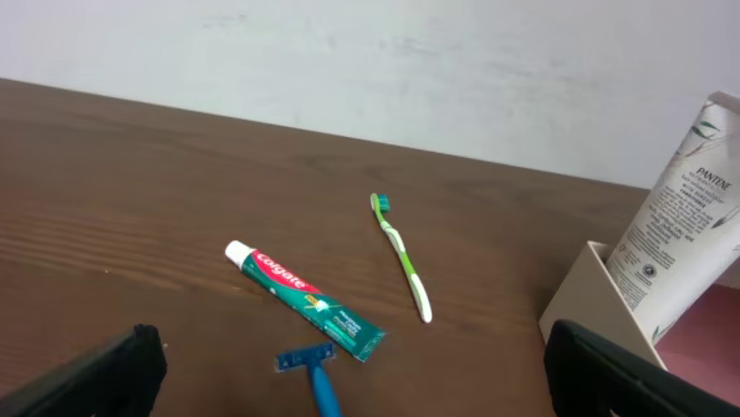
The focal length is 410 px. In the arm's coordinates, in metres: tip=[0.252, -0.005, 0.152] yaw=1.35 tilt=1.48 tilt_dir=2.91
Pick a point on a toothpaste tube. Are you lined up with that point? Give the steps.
Toothpaste tube: at (357, 335)
Where the gripper would land if lowered vertically: below the image
Offset right in the image ≈ 0.038 m
Offset up in the image ≈ 0.135 m
Image right, in the arm's axes = (cos(yaw), sin(yaw)) = (cos(1.35), sin(1.35)) = (0.219, 0.976)
Image up, in the arm's axes = (-sin(yaw), cos(yaw)) = (-0.976, 0.219)
Move = offset right * image right + offset up * image up = 0.038 * (0.219, 0.976) + 0.135 * (-0.976, 0.219) = (-0.123, 0.067) m
Goal = tip + move = (0.252, -0.005) + (-0.123, 0.067) = (0.129, 0.062) m
Distance to move = sqrt((-0.123)^2 + 0.067^2) = 0.140 m
Lined up (within 0.02 m)? 0.140 >= 0.02, so no
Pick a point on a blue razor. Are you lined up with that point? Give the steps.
Blue razor: at (307, 356)
Where the gripper would land if lowered vertically: below the image
Offset right in the image ≈ 0.004 m
Offset up in the image ≈ 0.120 m
Image right, in the arm's axes = (cos(yaw), sin(yaw)) = (cos(1.35), sin(1.35)) = (0.219, 0.976)
Image up, in the arm's axes = (-sin(yaw), cos(yaw)) = (-0.976, 0.219)
Move = offset right * image right + offset up * image up = 0.004 * (0.219, 0.976) + 0.120 * (-0.976, 0.219) = (-0.116, 0.030) m
Goal = tip + move = (0.252, -0.005) + (-0.116, 0.030) = (0.136, 0.025) m
Distance to move = sqrt((-0.116)^2 + 0.030^2) = 0.120 m
Lined up (within 0.02 m)? 0.120 >= 0.02, so no
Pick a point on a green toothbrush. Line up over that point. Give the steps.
Green toothbrush: at (379, 203)
Where the gripper would land if lowered vertically: below the image
Offset right in the image ≈ 0.067 m
Offset up in the image ≈ 0.319 m
Image right, in the arm's axes = (cos(yaw), sin(yaw)) = (cos(1.35), sin(1.35)) = (0.219, 0.976)
Image up, in the arm's axes = (-sin(yaw), cos(yaw)) = (-0.976, 0.219)
Move = offset right * image right + offset up * image up = 0.067 * (0.219, 0.976) + 0.319 * (-0.976, 0.219) = (-0.297, 0.135) m
Goal = tip + move = (0.252, -0.005) + (-0.297, 0.135) = (-0.045, 0.130) m
Distance to move = sqrt((-0.297)^2 + 0.135^2) = 0.326 m
Lined up before moving (within 0.02 m)? 0.326 >= 0.02, so no
